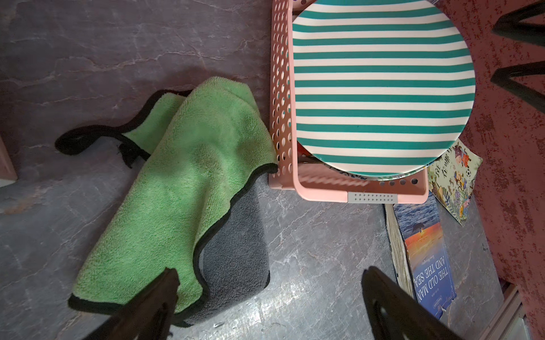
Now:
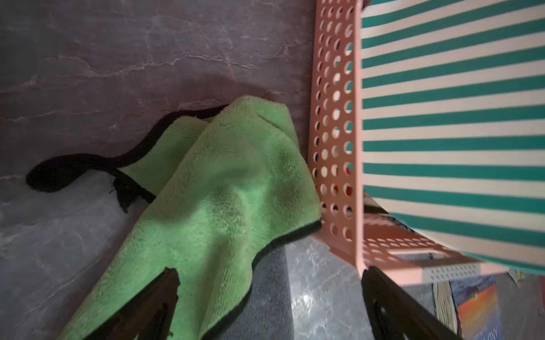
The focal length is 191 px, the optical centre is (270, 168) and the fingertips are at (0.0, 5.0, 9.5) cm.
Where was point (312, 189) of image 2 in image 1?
[269, 142]
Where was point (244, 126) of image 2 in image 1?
[214, 96]
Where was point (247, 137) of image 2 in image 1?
[217, 104]
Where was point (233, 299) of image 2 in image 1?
[215, 216]
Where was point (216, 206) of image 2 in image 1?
[199, 157]
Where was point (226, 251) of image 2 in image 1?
[209, 187]
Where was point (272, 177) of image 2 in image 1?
[240, 137]
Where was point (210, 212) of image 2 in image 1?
[195, 163]
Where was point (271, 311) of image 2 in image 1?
[249, 238]
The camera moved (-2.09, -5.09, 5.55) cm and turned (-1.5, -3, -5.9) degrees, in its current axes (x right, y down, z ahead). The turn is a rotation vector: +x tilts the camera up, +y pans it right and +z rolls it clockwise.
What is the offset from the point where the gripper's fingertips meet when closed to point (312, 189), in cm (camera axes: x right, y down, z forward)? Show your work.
In image 1: (269, 142)
Lens distortion: small
Without the rotation = (269, 142) rotated by (1.5, 3, 5.9) degrees = (282, 137)
Shift in y = 137 - 189 = -52 px
Pixels from centre = 137 - 168 = -31 px
Depth = (focal length × move down - pixels from centre × move ahead) / shift = (191 × (-5.09) - (-31) × 5.55) / (-52) = (-972.19 - (-172.05)) / (-52) = -800.14 / (-52) = 15.4 cm
Right of the camera = (x - centre x) × depth / focal length = (312 - 270) × 15.4 / 191 = 3.4 cm
Down from the camera = (y - centre y) × depth / focal length = (189 - 168) × 15.4 / 191 = 1.7 cm
From the fingertips = (right, down, depth) - fingertips = (3.4, 1.7, 15.4) - (0.0, 5.0, 9.5) = (3.4, -3.3, 5.9) cm
Between the fingers? no
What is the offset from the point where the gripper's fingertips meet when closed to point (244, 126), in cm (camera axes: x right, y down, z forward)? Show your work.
In image 1: (214, 96)
Lens distortion: small, but non-square pixels can throw off triangulation
Depth by eye ≈ 14.4 cm
Right of the camera ≈ -1.9 cm
Down from the camera ≈ -2.9 cm
From the fingertips = (right, down, depth) - fingertips = (-1.9, -2.9, 14.4) - (0.0, 5.0, 9.5) = (-1.9, -7.9, 4.9) cm
Between the fingers? no
